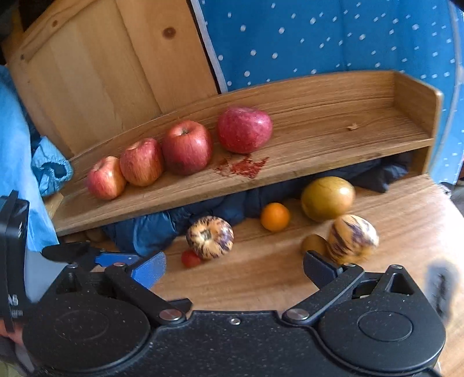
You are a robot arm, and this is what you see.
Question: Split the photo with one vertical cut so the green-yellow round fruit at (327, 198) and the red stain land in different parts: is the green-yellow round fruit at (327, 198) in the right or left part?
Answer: Right

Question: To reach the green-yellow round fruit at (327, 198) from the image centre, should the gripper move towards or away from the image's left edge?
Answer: Away from

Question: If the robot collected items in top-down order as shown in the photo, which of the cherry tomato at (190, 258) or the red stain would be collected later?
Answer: The cherry tomato

